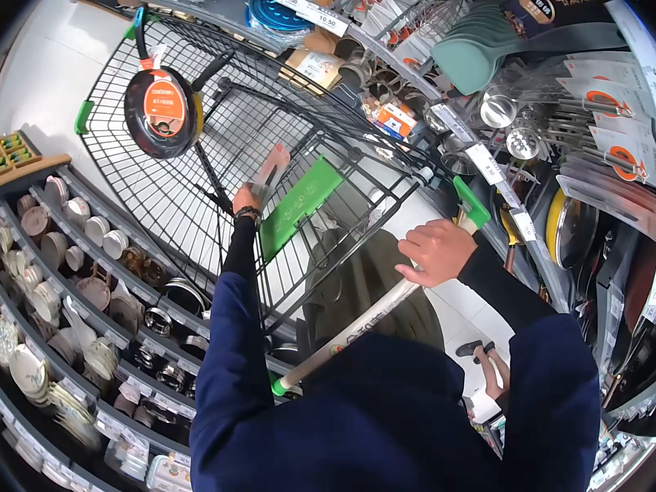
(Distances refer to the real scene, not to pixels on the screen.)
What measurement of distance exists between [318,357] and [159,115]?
30.11 inches

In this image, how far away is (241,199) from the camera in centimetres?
60.2

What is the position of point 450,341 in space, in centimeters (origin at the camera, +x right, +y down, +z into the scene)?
(106.9, 83.1, 191.7)

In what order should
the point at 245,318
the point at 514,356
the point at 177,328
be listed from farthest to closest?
the point at 177,328, the point at 245,318, the point at 514,356

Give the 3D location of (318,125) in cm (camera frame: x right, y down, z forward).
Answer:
(-3.2, -40.2, 77.7)

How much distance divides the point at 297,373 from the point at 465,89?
1.997 ft

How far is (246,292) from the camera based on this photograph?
0.414 metres

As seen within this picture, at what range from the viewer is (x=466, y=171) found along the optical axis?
902 millimetres

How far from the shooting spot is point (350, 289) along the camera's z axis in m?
0.732

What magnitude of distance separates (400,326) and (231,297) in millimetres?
381

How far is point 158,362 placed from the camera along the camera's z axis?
81.0 cm

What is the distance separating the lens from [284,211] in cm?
63.0

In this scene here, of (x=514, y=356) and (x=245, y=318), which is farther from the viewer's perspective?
(x=245, y=318)

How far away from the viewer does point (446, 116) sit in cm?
38.8

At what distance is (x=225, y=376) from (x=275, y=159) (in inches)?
24.95

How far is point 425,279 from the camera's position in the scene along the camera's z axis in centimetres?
34.6

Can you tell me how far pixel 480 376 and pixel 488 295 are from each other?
289.0 cm

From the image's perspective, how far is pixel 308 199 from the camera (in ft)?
1.880

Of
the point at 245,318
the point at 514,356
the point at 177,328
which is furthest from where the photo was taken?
the point at 177,328

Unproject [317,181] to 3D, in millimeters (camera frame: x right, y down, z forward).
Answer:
(-24, -150, 581)

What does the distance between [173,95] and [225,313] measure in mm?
586

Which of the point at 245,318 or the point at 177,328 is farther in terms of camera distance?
the point at 177,328
